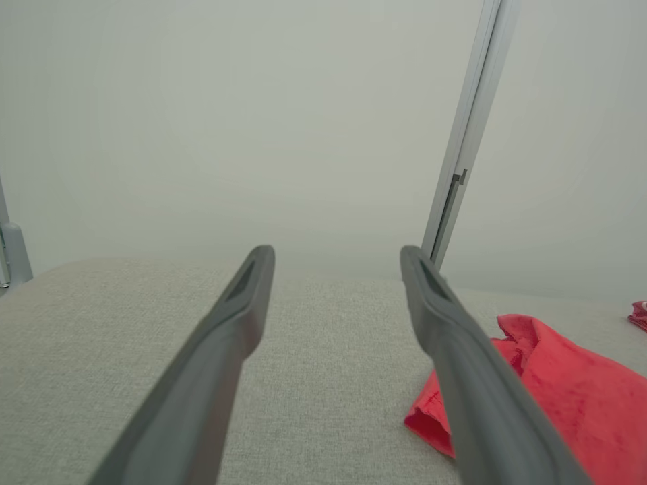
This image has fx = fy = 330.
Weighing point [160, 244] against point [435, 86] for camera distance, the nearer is point [435, 86].
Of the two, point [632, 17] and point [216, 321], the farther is point [632, 17].
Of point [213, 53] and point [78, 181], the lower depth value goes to point [213, 53].
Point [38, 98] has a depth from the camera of 692 mm.
